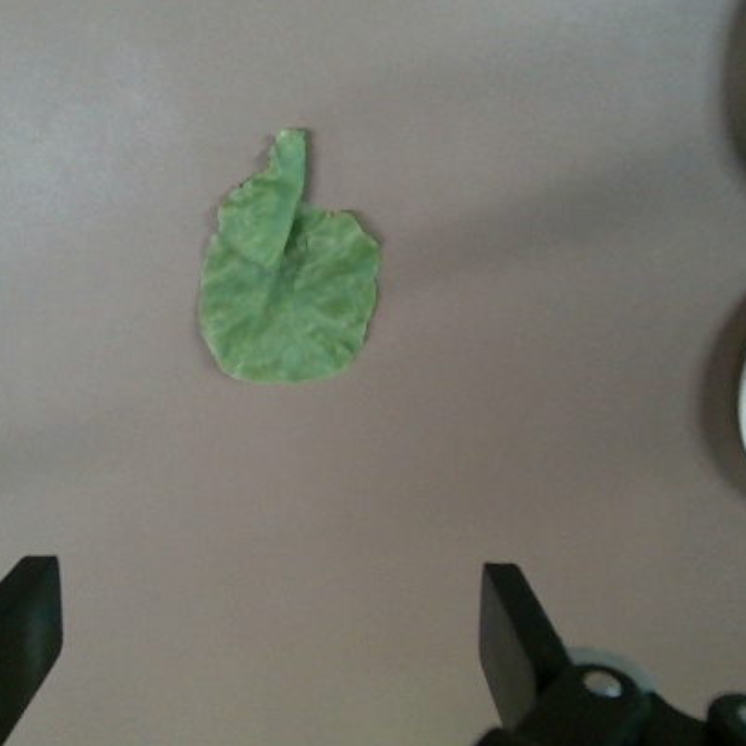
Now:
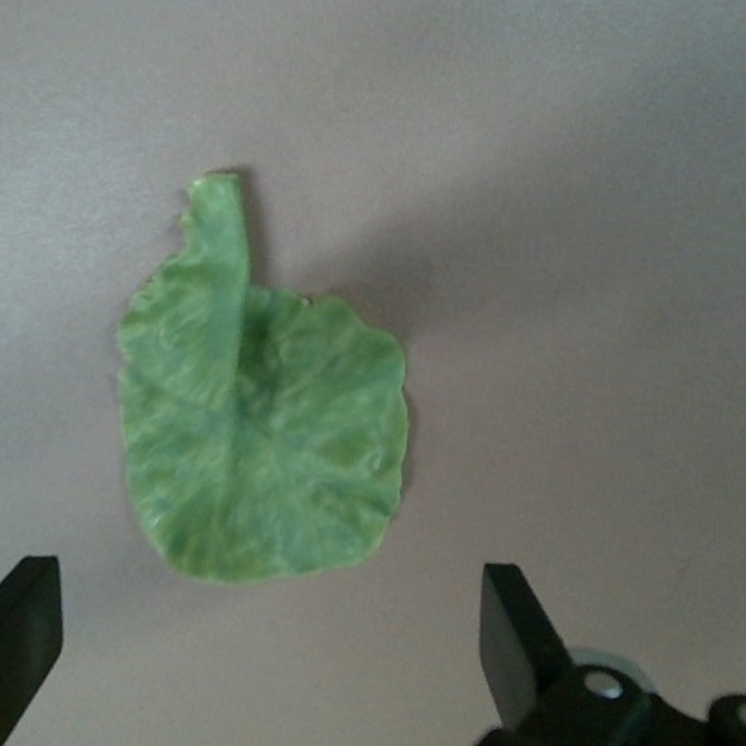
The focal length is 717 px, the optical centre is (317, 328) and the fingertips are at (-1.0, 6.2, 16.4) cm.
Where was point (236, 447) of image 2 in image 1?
[271, 295]
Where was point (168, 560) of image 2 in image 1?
[217, 359]
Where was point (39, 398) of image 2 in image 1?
[156, 246]
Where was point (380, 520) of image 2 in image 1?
[348, 354]
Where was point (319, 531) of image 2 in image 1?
[311, 355]
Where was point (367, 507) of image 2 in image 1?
[341, 345]
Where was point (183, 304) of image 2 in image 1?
[261, 201]
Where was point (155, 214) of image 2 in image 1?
[251, 146]
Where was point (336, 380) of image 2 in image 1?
[337, 264]
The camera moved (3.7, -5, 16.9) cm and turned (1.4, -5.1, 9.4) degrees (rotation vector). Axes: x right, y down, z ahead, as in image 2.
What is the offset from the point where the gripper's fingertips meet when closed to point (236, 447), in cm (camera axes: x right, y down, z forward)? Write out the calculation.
Match in image 1: (271, 295)
Lens distortion: small
Without the rotation = (271, 295) rotated by (-1.4, 5.1, -9.4) degrees = (331, 315)
Disparity in y = 315 - 447 = -132 px
Pixels from centre = 315 - 328 = -13 px
Depth = (focal length × move down - pixels from centre × move ahead) / disparity = (717 × (-5) - (-13) × 16.9) / (-132) = (-3585 - (-219.7)) / (-132) = -3365.3 / (-132) = 25.5 cm
Right of the camera = (x - centre x) × depth / focal length = (236 - 317) × 25.5 / 717 = -2.9 cm
Down from the camera = (y - centre y) × depth / focal length = (447 - 328) × 25.5 / 717 = 4.2 cm
Offset = (right, down, depth) - fingertips = (-2.9, 4.2, 25.5) - (-1.0, 6.2, 16.4) = (-1.9, -2.0, 9.1) cm
Is that point where the fingertips would close? no
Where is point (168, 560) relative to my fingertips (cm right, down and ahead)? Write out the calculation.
Match in image 1: (217, 359)
Lens distortion: small
Without the rotation = (217, 359) rotated by (-1.4, 5.1, -9.4) degrees = (289, 387)
Disparity in y = 387 - 560 = -173 px
Pixels from centre = 387 - 328 = 59 px
Depth = (focal length × move down - pixels from centre × move ahead) / disparity = (717 × (-5) - 59 × 16.9) / (-173) = (-3585 - 997.1) / (-173) = -4582.1 / (-173) = 26.5 cm
Right of the camera = (x - centre x) × depth / focal length = (168 - 317) × 26.5 / 717 = -5.5 cm
Down from the camera = (y - centre y) × depth / focal length = (560 - 328) × 26.5 / 717 = 8.6 cm
Offset = (right, down, depth) - fingertips = (-5.5, 8.6, 26.5) - (-1.0, 6.2, 16.4) = (-4.5, 2.4, 10.1) cm
Is that point where the fingertips would close? no
